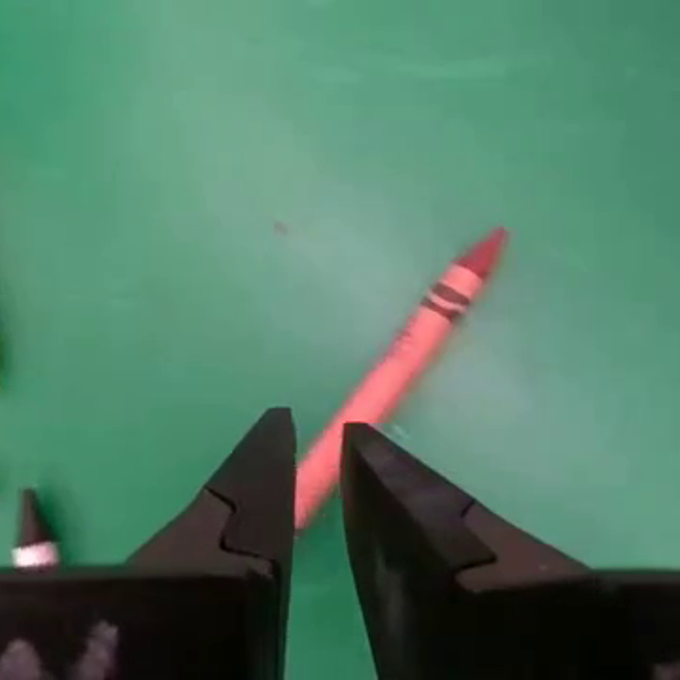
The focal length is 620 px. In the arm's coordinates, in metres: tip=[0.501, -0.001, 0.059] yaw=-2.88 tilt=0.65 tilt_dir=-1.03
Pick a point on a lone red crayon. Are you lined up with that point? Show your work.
Lone red crayon: at (401, 369)
Where the gripper would land if lowered straight down: (341, 458)
Error right in the picture ≈ 0.015 m
Error up in the picture ≈ 0.020 m
Picture right, in the arm's axes = (cos(yaw), sin(yaw)) = (cos(-2.88), sin(-2.88)) = (-0.966, -0.259)
Picture up, in the arm's axes = (-sin(yaw), cos(yaw)) = (0.259, -0.966)
Move = error right * picture right + error up * picture up = 0.015 * (-0.966, -0.259) + 0.020 * (0.259, -0.966) = (-0.009, -0.023) m
New position = tip + move = (0.501, -0.001) + (-0.009, -0.023) = (0.492, -0.024) m
Distance to move = sqrt((-0.009)^2 + (-0.023)^2) = 0.025 m
Lined up (within 0.02 m)? 0.025 >= 0.02, so no
